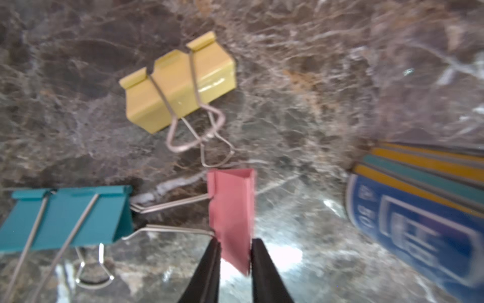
Give the two-axis move, ignoring depth, that centers the gripper on the teal clip seen at (x=108, y=222). Give it in centimeters. Round it. Just the number. Count right and down as positive.
=> [-6, -2]
Does the yellow clip seen at (x=147, y=110) lie closer than 4 centimetres to the tips of the claw? Write 1 for yes and 0 for no.
=> 0
